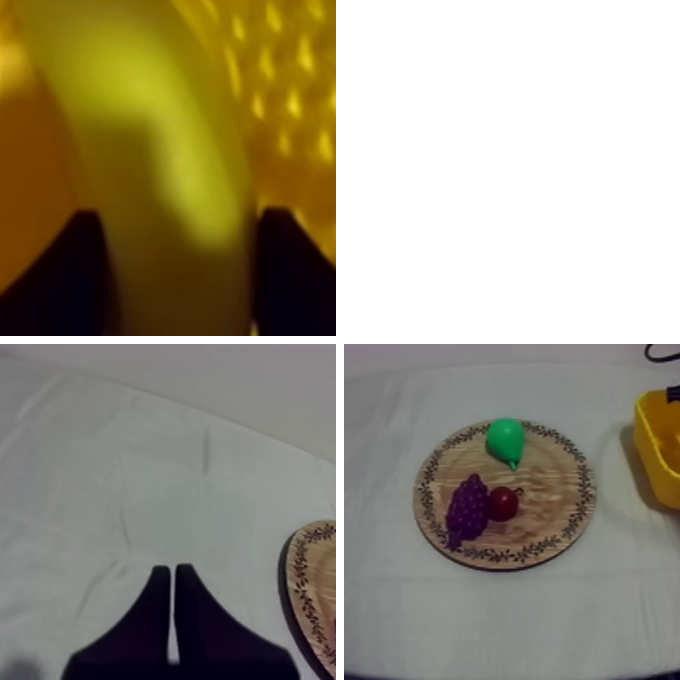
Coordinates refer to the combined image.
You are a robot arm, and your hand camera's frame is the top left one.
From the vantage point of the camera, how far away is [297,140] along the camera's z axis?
0.669 feet

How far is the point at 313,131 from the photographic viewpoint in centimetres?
19.8

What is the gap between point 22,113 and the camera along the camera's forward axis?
23.5cm

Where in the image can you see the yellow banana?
(136, 115)

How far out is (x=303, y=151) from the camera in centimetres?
20.4

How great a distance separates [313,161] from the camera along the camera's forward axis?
20.2cm

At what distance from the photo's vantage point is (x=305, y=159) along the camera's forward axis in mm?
204

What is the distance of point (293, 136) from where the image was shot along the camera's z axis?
20.4 centimetres

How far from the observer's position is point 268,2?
18.8 centimetres
